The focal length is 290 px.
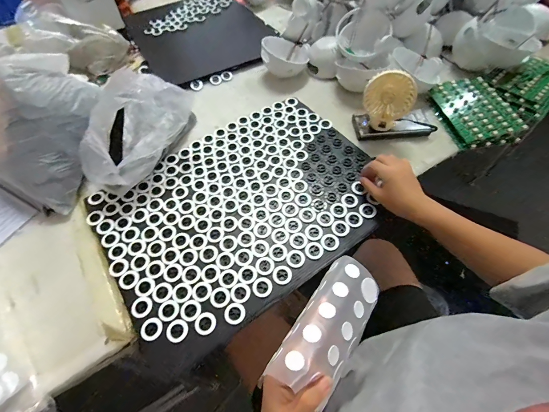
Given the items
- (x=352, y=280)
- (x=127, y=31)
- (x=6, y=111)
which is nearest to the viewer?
(x=352, y=280)

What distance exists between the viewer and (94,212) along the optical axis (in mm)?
508

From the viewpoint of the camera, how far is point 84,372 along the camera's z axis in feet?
1.240

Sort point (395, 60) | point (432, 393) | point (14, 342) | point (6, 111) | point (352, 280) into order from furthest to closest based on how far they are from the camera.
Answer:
point (395, 60) > point (6, 111) > point (14, 342) > point (352, 280) > point (432, 393)

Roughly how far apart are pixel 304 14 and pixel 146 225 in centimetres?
60.9

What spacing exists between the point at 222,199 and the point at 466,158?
1.614ft

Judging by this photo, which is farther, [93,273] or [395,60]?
[395,60]

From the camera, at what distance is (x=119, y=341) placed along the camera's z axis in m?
0.400

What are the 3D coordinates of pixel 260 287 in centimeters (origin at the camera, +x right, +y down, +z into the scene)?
(-2.0, 11.9, 42.8)

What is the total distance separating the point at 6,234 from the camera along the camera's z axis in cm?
50.1

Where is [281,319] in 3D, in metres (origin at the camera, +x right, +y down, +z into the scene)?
(0.010, 0.158, 0.409)

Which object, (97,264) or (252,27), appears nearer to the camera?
(97,264)

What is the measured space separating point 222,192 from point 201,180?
1.97 inches

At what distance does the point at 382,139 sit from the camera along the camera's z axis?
23.18 inches

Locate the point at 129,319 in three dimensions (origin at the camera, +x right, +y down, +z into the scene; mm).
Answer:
(-205, 160, 413)

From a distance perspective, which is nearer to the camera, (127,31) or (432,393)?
(432,393)

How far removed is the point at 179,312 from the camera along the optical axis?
413 mm

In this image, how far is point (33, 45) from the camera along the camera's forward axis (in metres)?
0.677

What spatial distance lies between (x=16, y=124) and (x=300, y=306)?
0.529m

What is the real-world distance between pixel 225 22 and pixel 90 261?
778 mm

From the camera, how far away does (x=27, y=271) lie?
45.8 centimetres

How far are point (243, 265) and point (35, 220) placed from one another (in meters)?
0.389

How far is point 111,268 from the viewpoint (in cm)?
45.2
